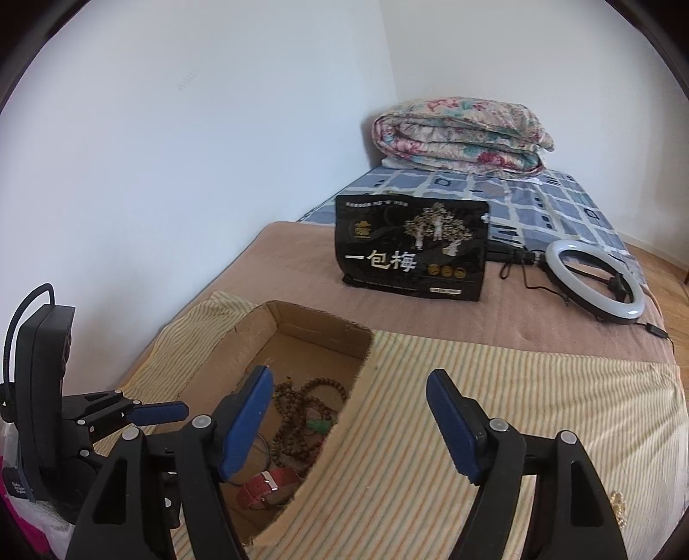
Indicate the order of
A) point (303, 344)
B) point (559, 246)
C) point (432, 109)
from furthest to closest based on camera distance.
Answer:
point (432, 109) → point (559, 246) → point (303, 344)

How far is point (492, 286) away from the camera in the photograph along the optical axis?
0.40 m

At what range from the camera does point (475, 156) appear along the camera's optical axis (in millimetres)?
840

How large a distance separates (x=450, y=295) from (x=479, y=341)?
0.295ft

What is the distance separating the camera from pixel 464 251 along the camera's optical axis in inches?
13.56

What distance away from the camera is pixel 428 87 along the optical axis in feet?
3.46

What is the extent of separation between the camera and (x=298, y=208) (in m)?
0.76

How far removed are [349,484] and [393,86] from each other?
1657 mm

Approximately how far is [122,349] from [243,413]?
19.78 inches

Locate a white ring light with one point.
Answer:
[594, 280]

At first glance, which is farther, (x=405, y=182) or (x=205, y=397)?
(x=405, y=182)

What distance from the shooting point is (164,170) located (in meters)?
0.38

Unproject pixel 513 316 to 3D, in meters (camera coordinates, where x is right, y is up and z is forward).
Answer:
(0.250, -0.026, 0.340)

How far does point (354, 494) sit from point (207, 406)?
202mm

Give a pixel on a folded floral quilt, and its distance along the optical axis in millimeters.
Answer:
[460, 138], 823 millimeters

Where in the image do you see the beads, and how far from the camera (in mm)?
(296, 414), 274 mm

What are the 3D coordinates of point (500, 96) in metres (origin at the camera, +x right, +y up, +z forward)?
(0.814, 1.067, 0.908)

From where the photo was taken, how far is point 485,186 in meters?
0.78

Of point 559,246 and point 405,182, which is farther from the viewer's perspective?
point 405,182

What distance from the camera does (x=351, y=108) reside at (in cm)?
85.3
